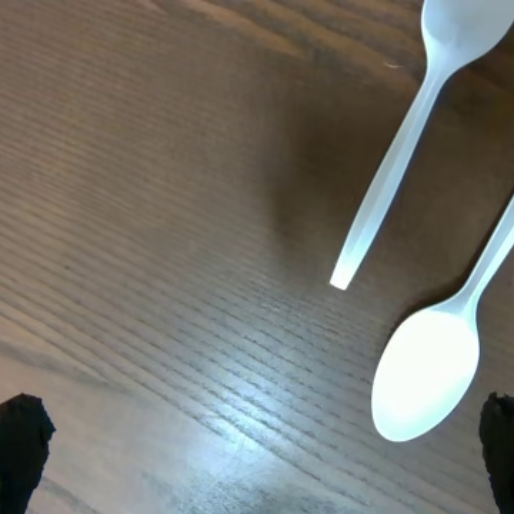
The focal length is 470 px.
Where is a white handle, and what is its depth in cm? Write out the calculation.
Location: (390, 173)
Opposite edges: (334, 286), (441, 73)
Size in the image = √((441 - 334)² + (286 - 73)²) = 238 px
True size ≈ 10.4 cm
Distance from the camera = focal length · true size / size in the image = 470 · 10.4 / 238 = 20.5 cm
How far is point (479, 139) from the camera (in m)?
0.20
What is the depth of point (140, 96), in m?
0.23
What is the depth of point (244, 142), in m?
0.22
